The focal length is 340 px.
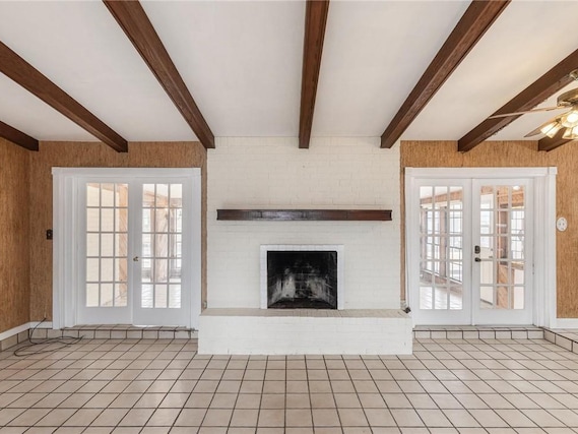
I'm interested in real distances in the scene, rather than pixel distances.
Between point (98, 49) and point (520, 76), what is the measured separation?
3221 millimetres

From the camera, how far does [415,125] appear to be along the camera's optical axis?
375 centimetres

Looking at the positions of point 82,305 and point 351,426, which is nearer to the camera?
point 351,426

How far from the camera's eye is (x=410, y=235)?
13.6ft

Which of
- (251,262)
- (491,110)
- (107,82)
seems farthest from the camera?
(251,262)

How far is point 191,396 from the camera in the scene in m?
2.72

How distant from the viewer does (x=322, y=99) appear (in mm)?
3096

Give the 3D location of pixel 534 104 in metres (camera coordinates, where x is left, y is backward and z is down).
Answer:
(-2.13, -2.96, -0.98)

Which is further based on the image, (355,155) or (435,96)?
(355,155)

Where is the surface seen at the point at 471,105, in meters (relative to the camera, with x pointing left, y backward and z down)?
(-1.75, -3.27, -1.07)

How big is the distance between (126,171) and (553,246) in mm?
5247

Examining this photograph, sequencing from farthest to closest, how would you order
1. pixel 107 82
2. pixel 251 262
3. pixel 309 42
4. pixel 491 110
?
pixel 251 262 → pixel 491 110 → pixel 107 82 → pixel 309 42

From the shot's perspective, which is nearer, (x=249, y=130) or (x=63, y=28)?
(x=63, y=28)

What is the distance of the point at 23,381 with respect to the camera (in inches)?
116

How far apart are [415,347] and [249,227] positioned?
7.66ft

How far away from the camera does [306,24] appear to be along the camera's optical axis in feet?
6.60

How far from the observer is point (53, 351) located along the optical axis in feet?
12.0

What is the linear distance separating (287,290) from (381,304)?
112 centimetres

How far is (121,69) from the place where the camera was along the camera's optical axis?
257 centimetres

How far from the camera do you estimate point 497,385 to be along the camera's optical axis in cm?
293

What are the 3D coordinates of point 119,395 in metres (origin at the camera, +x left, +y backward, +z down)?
(1.38, -2.73, 1.45)

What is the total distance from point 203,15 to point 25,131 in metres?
3.01

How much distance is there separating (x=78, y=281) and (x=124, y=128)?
6.47 feet
